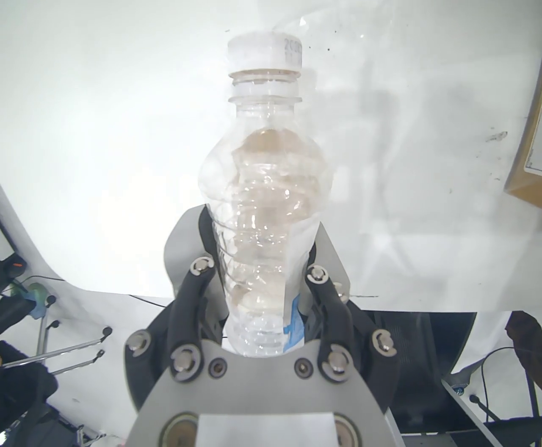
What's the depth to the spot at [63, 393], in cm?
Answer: 216.9 cm
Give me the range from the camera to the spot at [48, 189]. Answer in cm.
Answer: 18.2 cm
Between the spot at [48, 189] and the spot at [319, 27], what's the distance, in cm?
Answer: 26.2 cm
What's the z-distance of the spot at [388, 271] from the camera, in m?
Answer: 0.164 m
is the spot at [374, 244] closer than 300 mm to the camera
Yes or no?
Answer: yes
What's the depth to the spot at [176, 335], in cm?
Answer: 6.5 cm
